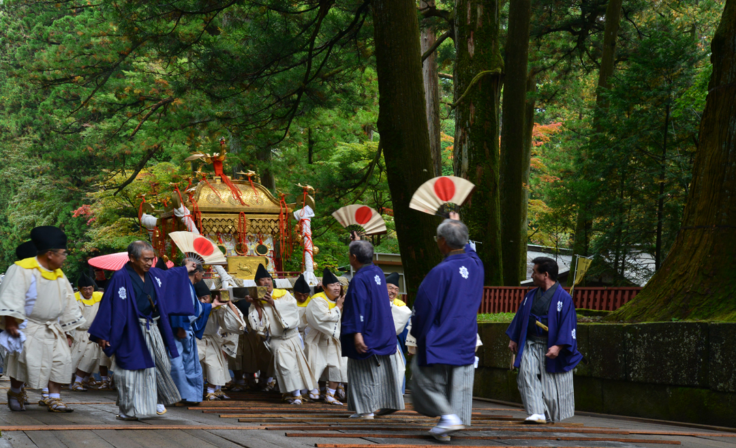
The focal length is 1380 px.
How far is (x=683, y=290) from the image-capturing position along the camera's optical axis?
594 inches

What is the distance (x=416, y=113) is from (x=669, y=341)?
193 inches

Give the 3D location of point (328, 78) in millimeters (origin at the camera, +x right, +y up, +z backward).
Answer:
(-719, 2675, -25312)

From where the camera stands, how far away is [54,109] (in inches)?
2192

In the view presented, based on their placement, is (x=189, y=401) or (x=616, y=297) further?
(x=616, y=297)

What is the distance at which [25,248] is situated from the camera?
1327 cm

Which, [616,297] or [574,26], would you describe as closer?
[616,297]

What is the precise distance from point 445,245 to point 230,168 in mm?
30610

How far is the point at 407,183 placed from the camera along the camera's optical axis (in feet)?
55.9

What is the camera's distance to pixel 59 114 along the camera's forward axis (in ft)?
161

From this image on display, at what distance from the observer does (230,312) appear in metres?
17.6

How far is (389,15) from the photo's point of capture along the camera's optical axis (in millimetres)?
17172

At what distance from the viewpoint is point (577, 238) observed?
32875 millimetres

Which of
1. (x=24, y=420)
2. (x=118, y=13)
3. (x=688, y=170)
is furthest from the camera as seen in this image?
(x=688, y=170)

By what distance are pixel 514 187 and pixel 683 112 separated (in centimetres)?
371

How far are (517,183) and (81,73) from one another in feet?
42.7

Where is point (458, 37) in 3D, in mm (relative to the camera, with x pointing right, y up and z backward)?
(1364, 2799, -20687)

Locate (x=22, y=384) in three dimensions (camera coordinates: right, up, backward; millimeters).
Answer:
(-3203, -1483, -12781)

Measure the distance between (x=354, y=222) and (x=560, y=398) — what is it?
11.4ft

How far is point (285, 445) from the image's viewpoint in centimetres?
859

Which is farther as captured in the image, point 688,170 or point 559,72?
point 559,72

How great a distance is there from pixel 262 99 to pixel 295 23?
7.26 feet

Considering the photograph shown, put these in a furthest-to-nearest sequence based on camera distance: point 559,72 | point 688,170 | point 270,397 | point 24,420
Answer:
point 559,72 > point 688,170 > point 270,397 > point 24,420
